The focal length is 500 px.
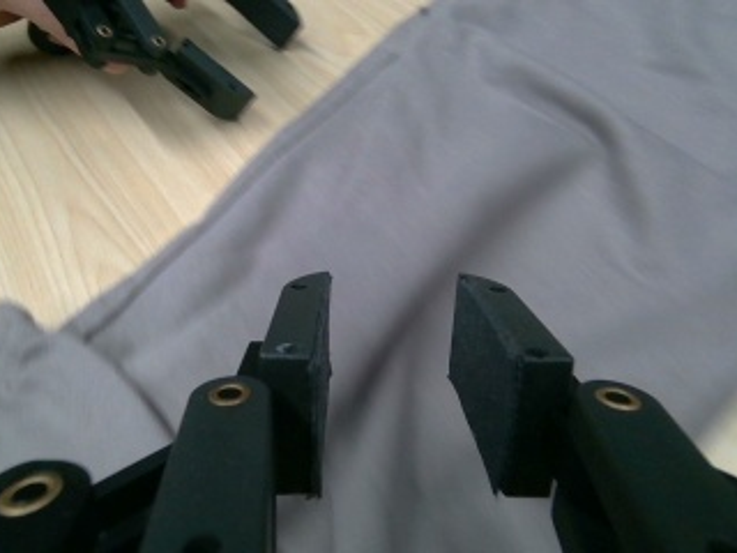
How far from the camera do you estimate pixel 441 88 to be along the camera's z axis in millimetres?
262

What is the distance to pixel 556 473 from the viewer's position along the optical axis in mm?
76

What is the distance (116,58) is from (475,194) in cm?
16.9

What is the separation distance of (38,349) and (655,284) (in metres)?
0.235

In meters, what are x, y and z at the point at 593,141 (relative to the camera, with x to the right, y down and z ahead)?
(0.104, -0.063, 0.237)

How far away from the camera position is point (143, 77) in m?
0.275

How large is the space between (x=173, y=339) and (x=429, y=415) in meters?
0.097

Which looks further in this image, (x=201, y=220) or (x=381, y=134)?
(x=381, y=134)

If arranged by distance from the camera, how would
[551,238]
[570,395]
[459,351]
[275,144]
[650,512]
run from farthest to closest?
[275,144], [551,238], [459,351], [570,395], [650,512]

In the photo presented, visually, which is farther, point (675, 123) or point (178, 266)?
point (675, 123)

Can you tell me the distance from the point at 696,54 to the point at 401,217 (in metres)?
0.193

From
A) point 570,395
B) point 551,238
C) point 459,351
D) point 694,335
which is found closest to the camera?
point 570,395

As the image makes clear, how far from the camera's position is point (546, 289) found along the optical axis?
19.3cm

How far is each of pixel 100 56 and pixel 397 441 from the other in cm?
19.8

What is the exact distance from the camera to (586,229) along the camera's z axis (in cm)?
20.9

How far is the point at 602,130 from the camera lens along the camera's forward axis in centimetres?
24.1

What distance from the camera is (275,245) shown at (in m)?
0.207

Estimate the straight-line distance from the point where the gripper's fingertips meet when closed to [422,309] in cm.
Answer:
7.9

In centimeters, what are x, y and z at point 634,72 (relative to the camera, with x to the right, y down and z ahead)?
(13.8, -10.6, 26.6)

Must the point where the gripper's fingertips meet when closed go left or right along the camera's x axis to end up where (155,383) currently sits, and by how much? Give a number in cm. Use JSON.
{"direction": "left", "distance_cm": 7.9}

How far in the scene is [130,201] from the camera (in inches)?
8.75

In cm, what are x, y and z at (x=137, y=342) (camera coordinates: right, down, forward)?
(-8.7, 2.5, 18.3)

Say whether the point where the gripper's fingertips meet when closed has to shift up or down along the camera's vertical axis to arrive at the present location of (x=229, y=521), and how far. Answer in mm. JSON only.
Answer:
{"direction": "down", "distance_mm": 17}

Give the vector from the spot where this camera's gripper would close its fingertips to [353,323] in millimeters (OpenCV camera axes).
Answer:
(-9, 11, 74)

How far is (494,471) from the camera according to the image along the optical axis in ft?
0.267

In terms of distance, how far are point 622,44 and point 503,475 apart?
28.1 centimetres
